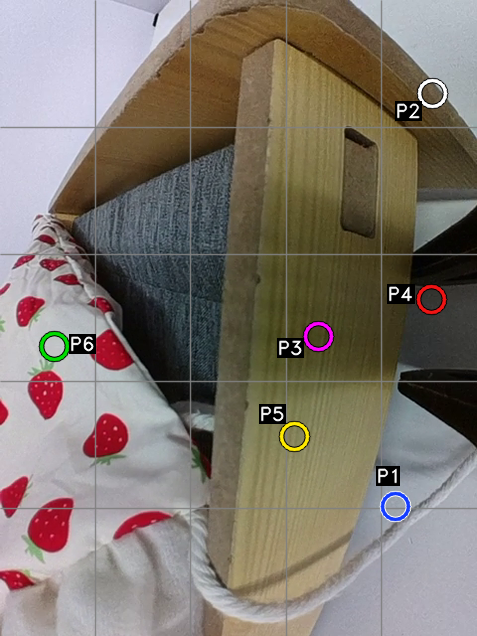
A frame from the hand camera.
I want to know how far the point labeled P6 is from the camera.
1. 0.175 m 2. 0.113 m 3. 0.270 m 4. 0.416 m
2
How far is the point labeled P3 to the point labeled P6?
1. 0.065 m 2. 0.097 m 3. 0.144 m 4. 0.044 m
2
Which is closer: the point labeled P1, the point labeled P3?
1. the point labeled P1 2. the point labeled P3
2
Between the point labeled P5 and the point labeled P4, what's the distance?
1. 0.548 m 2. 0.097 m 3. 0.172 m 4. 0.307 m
2
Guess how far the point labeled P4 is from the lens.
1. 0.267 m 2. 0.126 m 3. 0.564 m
2
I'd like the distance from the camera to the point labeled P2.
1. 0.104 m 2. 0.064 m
2
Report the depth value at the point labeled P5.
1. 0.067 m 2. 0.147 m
1
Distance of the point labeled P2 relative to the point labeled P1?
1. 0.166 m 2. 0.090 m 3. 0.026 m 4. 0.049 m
1
